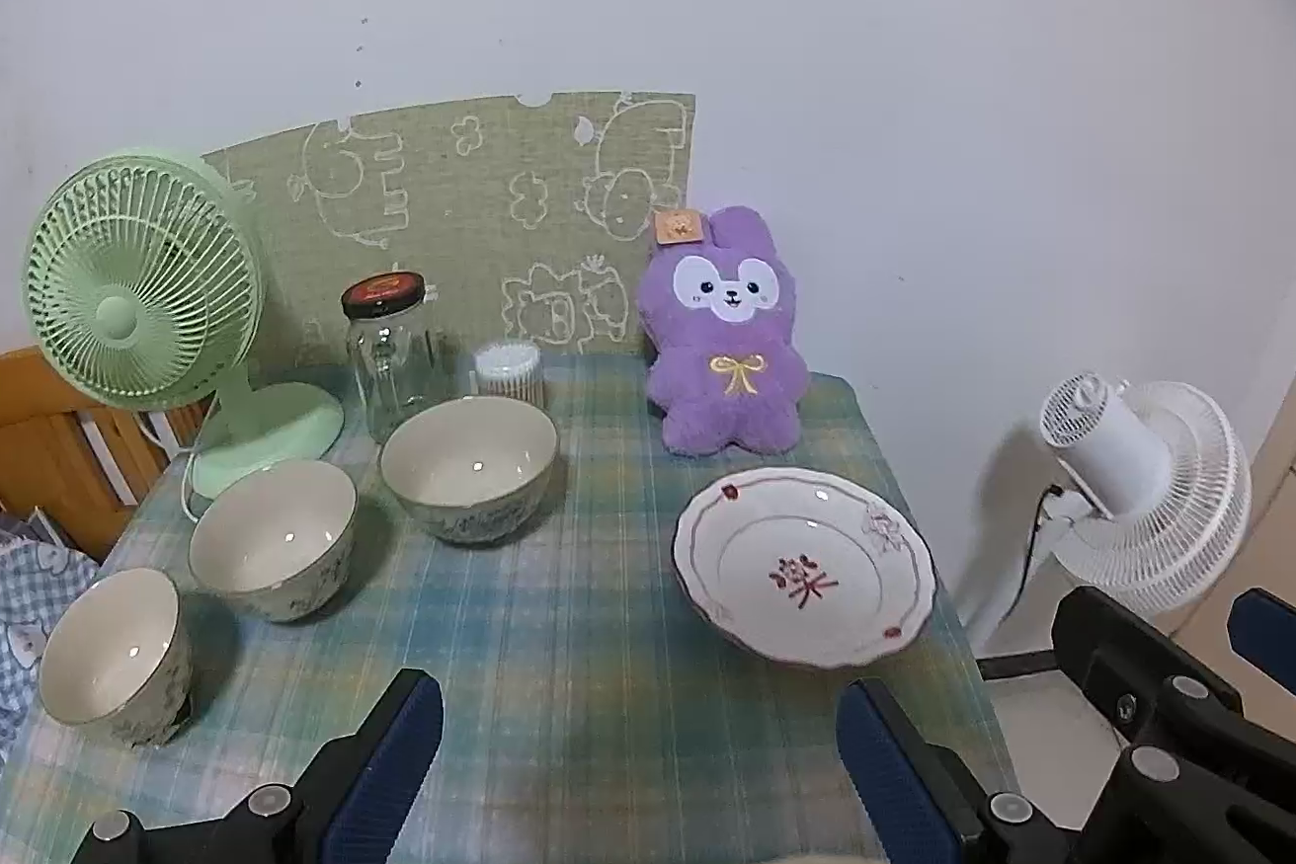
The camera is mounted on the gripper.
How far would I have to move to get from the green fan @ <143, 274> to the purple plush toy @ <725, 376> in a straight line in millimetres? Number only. 444
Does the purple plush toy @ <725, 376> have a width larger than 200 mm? nope
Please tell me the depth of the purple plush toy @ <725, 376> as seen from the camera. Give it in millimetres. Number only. 471
